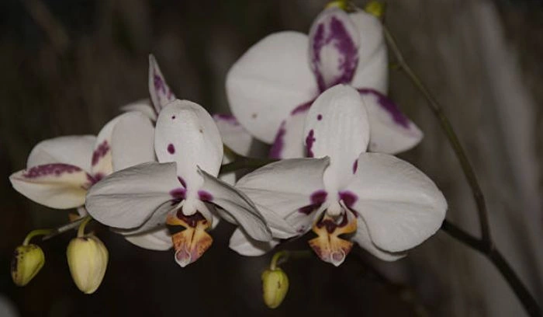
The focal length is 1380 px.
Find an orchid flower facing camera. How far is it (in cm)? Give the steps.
Location: (344, 189)
Edges: (240, 179), (444, 209)
Size in the image = √((444 - 240)² + (209 - 179)²) = 206 px
True size ≈ 8.6 cm
Depth = focal length · true size / size in the image = 1380 · 8.6 / 206 = 57.6 cm
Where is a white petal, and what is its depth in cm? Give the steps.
Location: (271, 83)
Edges: (246, 128), (297, 33)
Size in the image = √((297 - 246)² + (128 - 33)²) = 108 px
True size ≈ 5.1 cm
Depth = focal length · true size / size in the image = 1380 · 5.1 / 108 = 65.2 cm
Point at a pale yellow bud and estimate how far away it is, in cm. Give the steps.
Location: (87, 262)
Edges: (85, 236), (89, 293)
Size in the image = √((89 - 85)² + (293 - 236)²) = 57 px
True size ≈ 2.3 cm
Depth = focal length · true size / size in the image = 1380 · 2.3 / 57 = 55.7 cm
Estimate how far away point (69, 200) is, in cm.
61.2
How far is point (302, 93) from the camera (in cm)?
66.0
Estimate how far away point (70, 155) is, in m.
0.62
